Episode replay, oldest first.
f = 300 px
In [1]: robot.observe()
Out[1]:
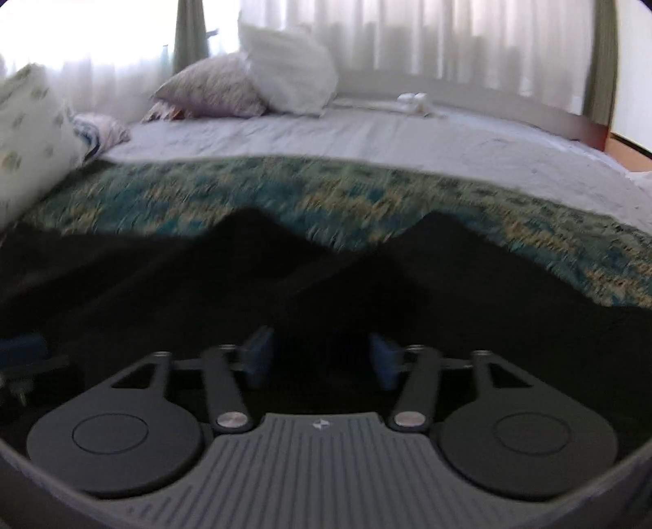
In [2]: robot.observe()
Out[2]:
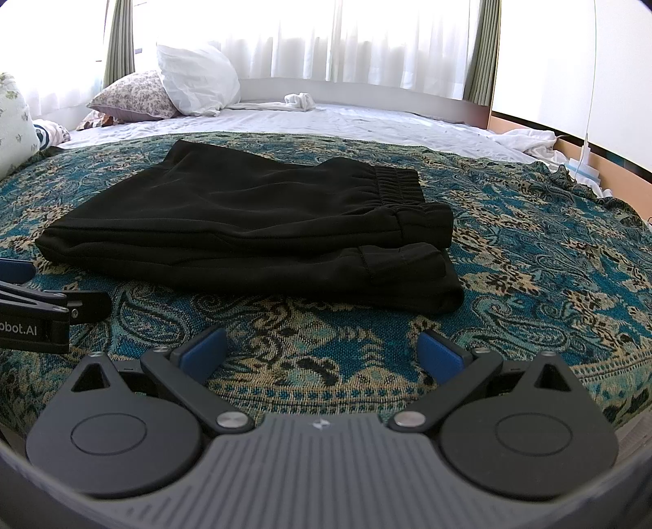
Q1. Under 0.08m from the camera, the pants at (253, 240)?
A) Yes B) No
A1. B) No

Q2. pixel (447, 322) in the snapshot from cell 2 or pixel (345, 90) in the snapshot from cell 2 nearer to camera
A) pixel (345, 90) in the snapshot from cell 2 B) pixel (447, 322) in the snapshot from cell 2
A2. B) pixel (447, 322) in the snapshot from cell 2

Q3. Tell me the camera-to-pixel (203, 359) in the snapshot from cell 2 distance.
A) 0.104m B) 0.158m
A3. A) 0.104m

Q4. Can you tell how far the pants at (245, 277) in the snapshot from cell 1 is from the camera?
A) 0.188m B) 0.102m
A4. A) 0.188m

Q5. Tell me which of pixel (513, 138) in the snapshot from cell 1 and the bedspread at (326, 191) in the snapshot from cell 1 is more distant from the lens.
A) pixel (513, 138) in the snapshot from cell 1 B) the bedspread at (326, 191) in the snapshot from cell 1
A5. A) pixel (513, 138) in the snapshot from cell 1

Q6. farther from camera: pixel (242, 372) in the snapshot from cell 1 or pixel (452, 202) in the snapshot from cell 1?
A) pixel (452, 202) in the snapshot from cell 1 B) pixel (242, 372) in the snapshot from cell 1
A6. A) pixel (452, 202) in the snapshot from cell 1

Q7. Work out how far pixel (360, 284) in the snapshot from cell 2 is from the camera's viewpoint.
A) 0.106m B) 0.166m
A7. B) 0.166m

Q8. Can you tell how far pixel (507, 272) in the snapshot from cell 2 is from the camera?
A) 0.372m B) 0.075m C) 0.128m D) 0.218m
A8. D) 0.218m

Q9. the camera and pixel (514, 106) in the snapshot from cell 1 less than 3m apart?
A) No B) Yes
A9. B) Yes

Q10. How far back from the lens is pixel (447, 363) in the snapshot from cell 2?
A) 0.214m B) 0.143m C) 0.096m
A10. C) 0.096m

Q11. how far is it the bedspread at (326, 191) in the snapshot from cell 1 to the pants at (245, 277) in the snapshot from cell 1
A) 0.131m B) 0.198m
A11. B) 0.198m

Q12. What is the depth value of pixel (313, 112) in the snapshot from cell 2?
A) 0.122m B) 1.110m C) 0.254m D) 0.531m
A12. B) 1.110m

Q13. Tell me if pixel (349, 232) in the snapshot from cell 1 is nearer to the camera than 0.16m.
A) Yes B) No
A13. B) No

